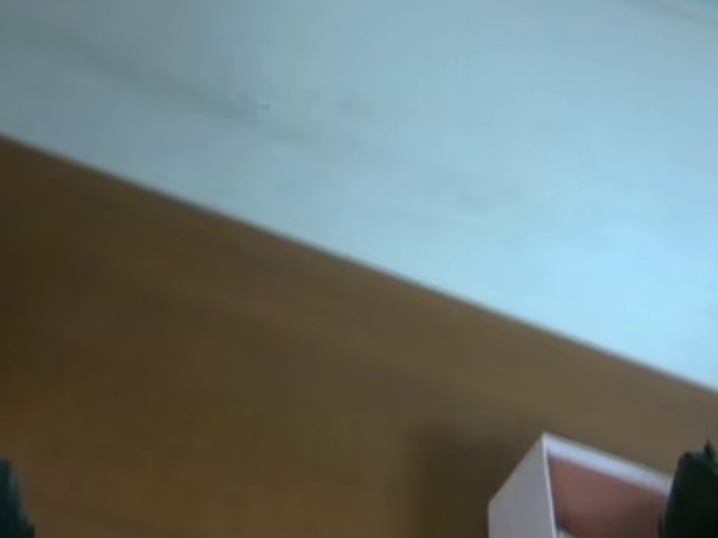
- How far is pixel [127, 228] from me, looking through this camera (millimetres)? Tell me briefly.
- About 670 millimetres from the camera.
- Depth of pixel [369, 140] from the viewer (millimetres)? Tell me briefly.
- About 674 millimetres from the camera.
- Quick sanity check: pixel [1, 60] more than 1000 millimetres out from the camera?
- No
